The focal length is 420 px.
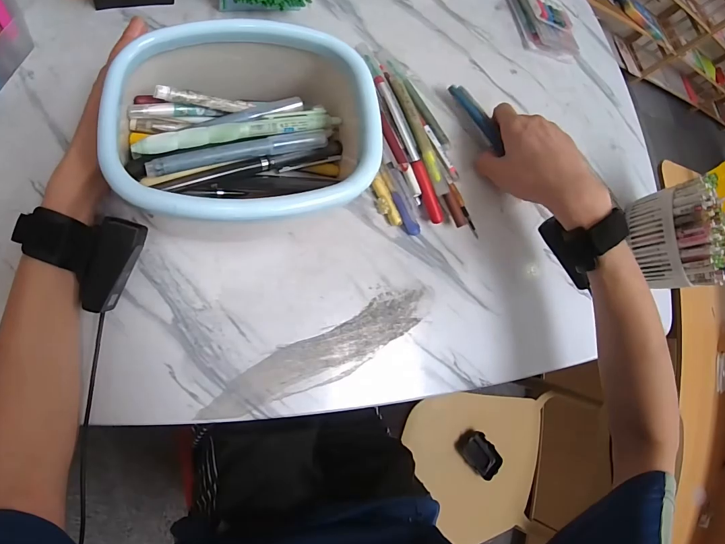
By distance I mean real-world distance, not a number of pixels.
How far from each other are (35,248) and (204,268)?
0.132 m

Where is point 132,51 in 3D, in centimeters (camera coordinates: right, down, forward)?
(-12.6, -13.0, 18.7)

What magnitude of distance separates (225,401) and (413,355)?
16.2 centimetres

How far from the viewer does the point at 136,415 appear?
0.891ft

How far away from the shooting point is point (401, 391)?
350mm

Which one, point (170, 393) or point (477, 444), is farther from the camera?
point (477, 444)

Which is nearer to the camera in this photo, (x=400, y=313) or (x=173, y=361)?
(x=173, y=361)

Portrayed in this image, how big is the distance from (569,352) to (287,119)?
368mm

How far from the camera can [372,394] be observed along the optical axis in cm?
34.1

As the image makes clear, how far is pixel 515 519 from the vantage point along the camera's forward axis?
747 millimetres

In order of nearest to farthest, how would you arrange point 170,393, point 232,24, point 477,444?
point 232,24, point 170,393, point 477,444

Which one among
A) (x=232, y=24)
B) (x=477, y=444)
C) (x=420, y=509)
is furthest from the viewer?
(x=477, y=444)

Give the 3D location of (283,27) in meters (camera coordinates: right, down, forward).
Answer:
(-0.043, -0.155, 0.227)

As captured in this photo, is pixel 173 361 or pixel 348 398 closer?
pixel 173 361

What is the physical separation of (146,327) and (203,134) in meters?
0.155

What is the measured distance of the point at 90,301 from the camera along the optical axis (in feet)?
0.805

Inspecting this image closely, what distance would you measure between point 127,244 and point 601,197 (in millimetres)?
362

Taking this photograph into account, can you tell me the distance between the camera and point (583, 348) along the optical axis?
415mm

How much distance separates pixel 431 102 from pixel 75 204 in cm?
33.5

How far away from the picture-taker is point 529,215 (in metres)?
0.413

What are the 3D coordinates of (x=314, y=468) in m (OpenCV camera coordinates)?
(-0.048, 0.227, 0.441)

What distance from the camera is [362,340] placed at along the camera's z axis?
0.344m

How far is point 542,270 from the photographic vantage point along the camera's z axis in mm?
411
